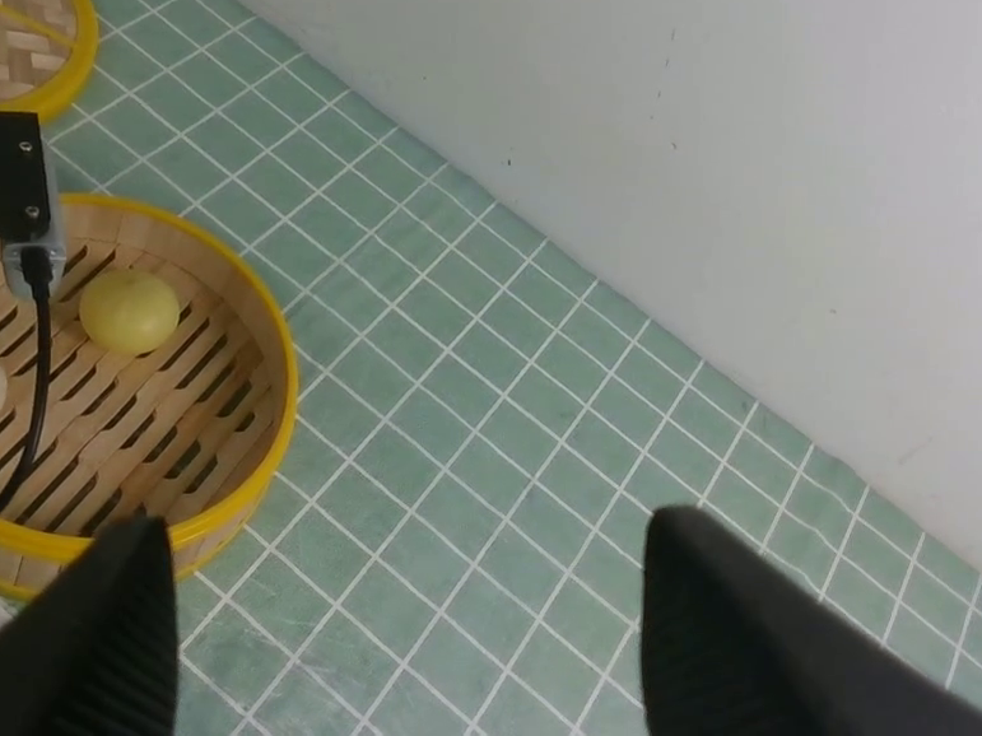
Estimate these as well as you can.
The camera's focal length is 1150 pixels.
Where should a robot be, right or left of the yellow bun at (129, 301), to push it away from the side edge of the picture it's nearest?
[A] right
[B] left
[B]
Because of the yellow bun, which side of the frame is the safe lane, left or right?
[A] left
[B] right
[B]
